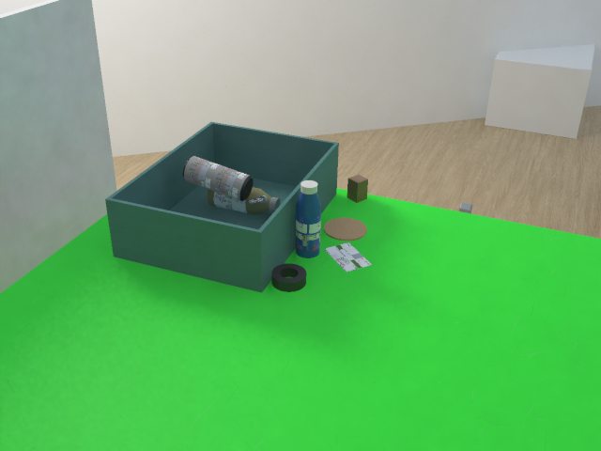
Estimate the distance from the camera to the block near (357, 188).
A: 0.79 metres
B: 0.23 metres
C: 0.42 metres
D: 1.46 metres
D

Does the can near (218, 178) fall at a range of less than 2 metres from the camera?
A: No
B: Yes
B

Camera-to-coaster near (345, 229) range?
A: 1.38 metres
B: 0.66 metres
A

